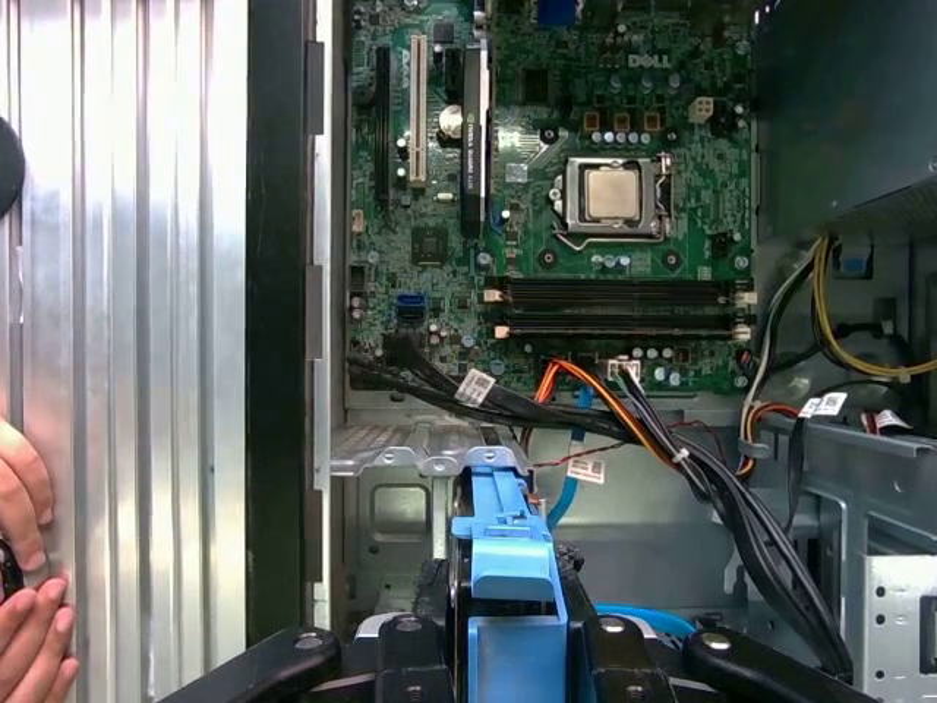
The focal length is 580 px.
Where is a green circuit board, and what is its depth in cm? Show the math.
Pixel: (603, 87)
Opposite edges: (350, 196), (750, 196)
Span in the image = 750 − 350 = 400 px
Actual span ≈ 24.3 cm
Depth = focal length × actual span / span in the image = 580 × 24.3 / 400 = 35.2 cm
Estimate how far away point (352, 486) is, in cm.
36.1
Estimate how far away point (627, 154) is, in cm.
34.9
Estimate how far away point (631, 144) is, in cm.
34.9
